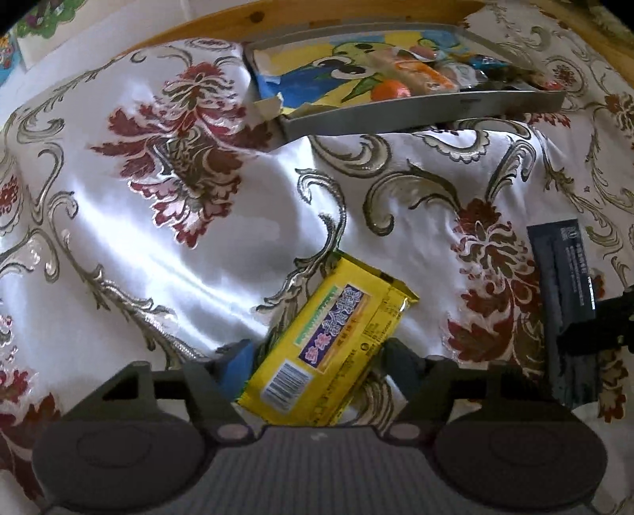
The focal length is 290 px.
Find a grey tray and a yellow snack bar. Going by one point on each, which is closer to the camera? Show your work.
Grey tray: pixel (395, 115), depth ~ 20.2 cm
Yellow snack bar: pixel (316, 365), depth ~ 14.2 cm
Compare the depths: 14.2 < 20.2
Answer: yellow snack bar
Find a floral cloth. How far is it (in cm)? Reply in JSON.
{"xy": [163, 231], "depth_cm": 16.1}
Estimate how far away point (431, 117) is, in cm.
21.2
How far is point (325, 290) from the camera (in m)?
0.163
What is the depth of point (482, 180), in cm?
17.3
